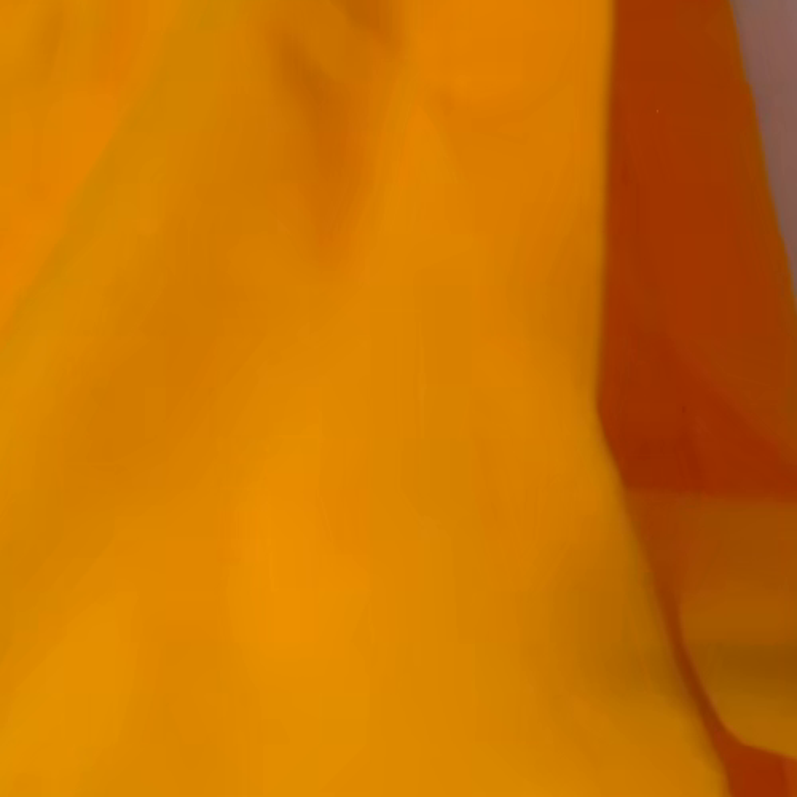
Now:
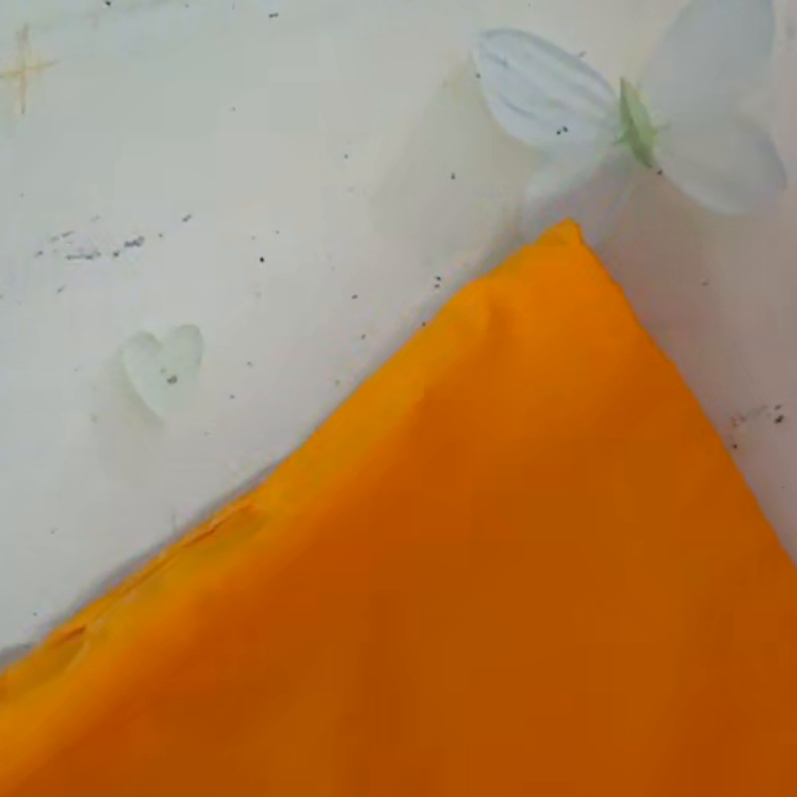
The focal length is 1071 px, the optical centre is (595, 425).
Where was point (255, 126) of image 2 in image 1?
out of view
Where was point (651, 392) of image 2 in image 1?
out of view
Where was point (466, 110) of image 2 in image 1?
out of view
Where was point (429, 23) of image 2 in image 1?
out of view
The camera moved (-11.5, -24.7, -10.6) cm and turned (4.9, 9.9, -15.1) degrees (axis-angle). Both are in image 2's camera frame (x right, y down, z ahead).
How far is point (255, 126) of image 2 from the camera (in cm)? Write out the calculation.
In image 1: out of view, so can't triangulate
Depth: about 39.2 cm
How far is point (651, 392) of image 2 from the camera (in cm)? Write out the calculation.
In image 1: out of view, so can't triangulate
Depth: about 32.7 cm
